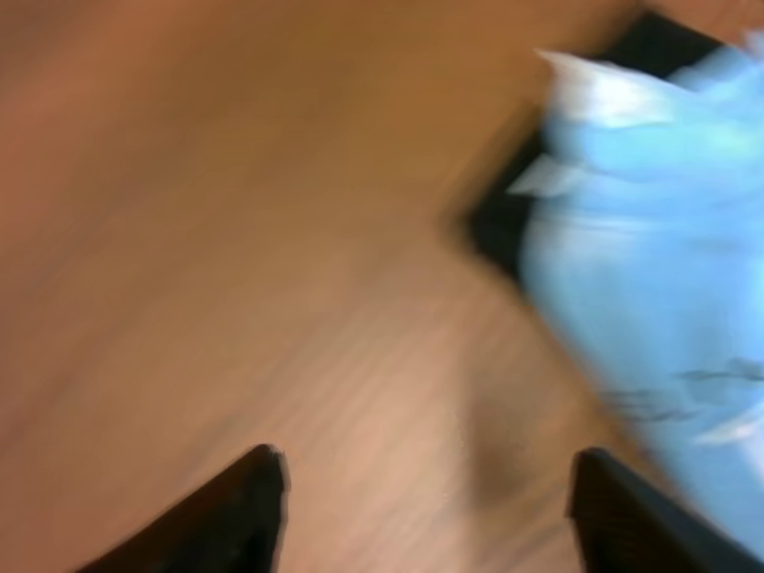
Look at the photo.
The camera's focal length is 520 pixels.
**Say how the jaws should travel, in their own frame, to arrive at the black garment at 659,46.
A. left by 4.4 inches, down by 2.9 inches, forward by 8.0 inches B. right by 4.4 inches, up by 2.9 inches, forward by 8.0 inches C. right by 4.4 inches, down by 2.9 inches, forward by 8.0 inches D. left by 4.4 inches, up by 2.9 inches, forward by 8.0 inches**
B.

